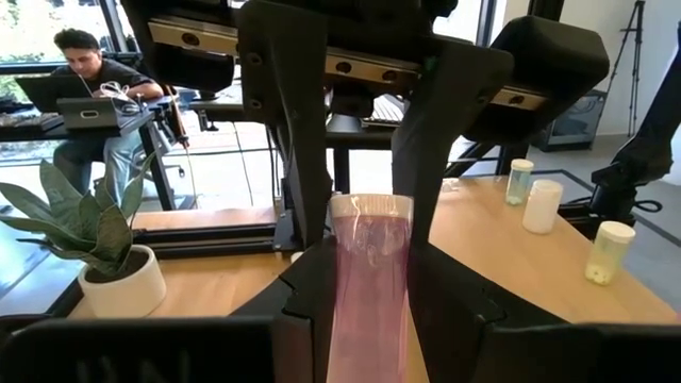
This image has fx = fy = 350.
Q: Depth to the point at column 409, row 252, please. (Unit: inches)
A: 4.0 inches
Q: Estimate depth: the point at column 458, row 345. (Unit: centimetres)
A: 6.9 centimetres
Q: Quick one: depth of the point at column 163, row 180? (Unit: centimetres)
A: 215.0 centimetres
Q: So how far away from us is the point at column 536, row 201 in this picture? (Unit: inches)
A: 16.3 inches
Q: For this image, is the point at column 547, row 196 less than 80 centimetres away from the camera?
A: yes
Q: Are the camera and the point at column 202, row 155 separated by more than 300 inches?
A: no
